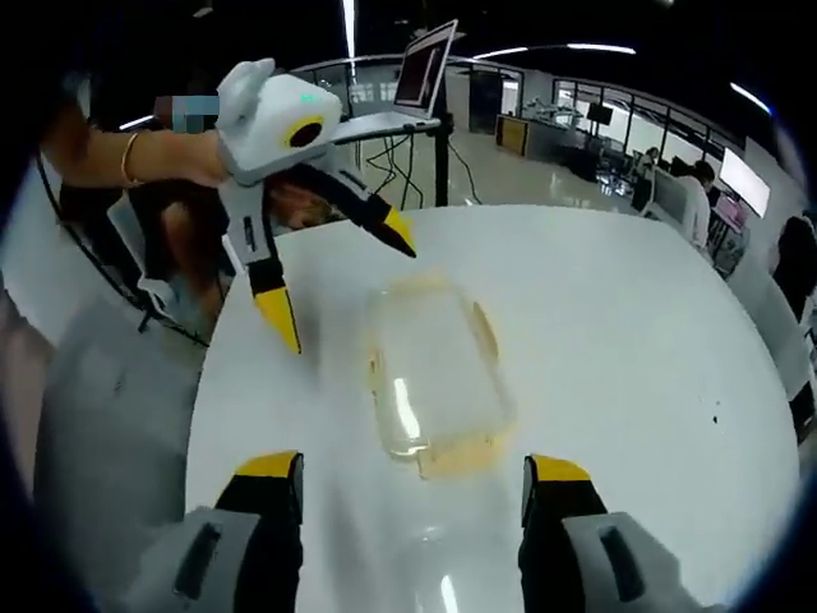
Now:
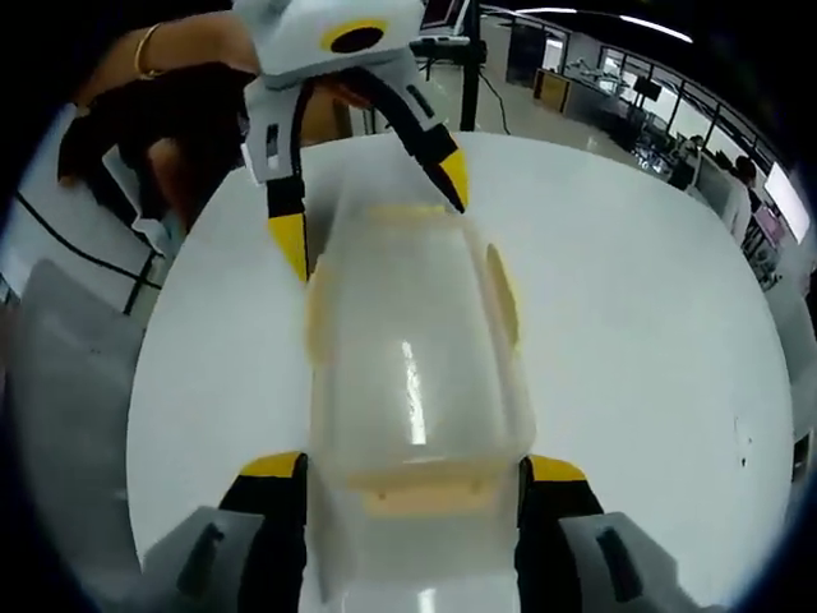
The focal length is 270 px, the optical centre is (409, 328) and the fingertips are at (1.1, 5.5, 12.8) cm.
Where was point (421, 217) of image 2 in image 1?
[420, 288]
